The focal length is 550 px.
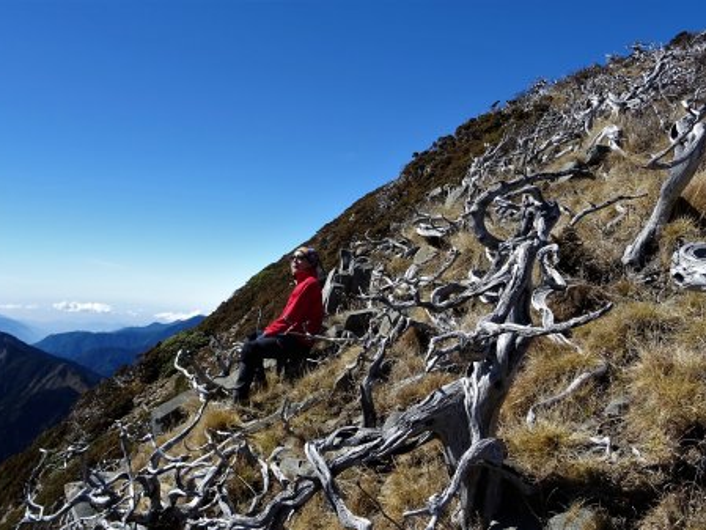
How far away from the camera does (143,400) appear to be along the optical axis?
1330 cm

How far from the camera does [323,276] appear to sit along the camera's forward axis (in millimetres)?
11194

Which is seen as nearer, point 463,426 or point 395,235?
point 463,426

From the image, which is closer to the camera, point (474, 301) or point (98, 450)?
point (474, 301)

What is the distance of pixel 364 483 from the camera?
4504 mm

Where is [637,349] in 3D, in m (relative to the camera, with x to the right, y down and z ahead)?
(2.22, 0.66, 4.23)

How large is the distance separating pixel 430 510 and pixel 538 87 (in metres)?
22.2

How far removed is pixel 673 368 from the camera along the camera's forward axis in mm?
3758

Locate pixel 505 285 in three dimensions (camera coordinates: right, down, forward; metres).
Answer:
(1.15, 0.15, 4.11)

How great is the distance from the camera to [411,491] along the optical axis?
4.04 m

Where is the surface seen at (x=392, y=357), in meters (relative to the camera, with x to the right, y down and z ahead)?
(0.47, 1.11, 6.58)

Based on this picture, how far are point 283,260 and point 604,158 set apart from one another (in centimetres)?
1289

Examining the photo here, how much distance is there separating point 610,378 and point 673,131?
4559 mm

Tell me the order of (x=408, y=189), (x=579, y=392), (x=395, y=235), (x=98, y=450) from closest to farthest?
(x=579, y=392), (x=98, y=450), (x=395, y=235), (x=408, y=189)

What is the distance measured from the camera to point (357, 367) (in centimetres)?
681

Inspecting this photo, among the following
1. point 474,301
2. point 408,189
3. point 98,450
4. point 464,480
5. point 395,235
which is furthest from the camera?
point 408,189

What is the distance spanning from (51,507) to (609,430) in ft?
28.5

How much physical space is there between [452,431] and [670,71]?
12224 mm

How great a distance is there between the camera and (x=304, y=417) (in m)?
6.32

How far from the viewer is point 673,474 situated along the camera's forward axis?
313 cm

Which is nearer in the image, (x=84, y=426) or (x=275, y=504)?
(x=275, y=504)

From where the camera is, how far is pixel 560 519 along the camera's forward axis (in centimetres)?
317

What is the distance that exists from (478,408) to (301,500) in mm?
1275
